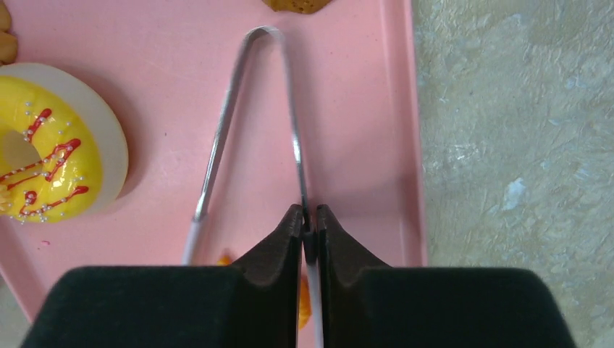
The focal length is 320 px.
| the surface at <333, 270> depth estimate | 7.5 cm |
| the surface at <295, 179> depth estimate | 14.8 cm |
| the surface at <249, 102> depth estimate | 13.8 cm |
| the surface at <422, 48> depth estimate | 12.8 cm |
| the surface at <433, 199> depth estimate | 14.9 cm |
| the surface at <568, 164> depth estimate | 13.9 cm |
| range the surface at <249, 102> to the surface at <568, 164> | 14.4 cm |
